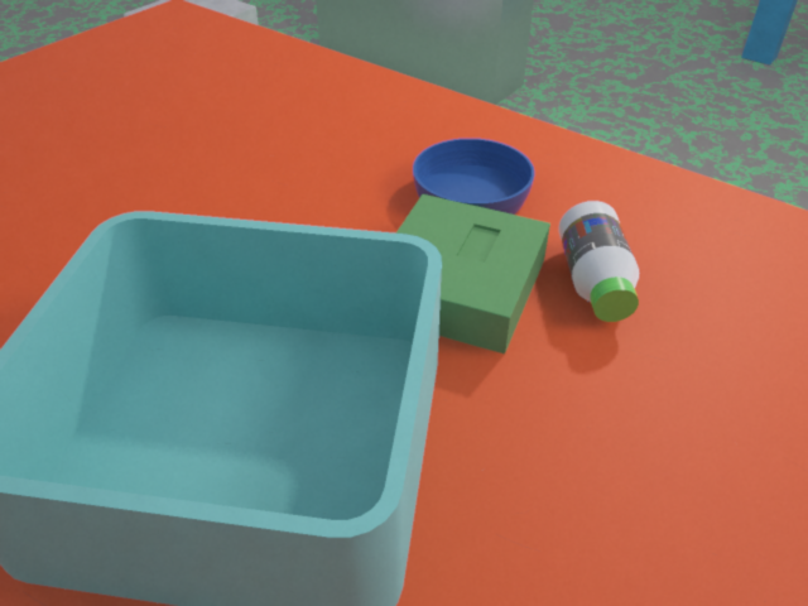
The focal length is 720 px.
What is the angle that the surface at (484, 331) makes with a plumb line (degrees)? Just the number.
0
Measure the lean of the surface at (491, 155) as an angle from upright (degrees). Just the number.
13
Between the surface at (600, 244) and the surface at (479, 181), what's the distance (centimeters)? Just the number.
16.7
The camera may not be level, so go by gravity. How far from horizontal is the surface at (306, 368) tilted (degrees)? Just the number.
0
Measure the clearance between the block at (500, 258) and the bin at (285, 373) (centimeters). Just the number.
0.7
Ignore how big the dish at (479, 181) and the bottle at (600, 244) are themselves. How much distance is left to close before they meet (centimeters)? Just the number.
4.7
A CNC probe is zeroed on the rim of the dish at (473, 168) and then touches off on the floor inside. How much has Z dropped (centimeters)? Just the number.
2.3
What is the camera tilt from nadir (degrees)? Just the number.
48
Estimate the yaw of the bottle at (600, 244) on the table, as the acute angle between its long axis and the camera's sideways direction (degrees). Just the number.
89
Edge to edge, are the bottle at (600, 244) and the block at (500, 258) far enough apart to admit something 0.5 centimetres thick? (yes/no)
Yes.
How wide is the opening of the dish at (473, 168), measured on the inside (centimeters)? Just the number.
9.8
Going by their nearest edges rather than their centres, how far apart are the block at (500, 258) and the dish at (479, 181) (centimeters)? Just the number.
1.2
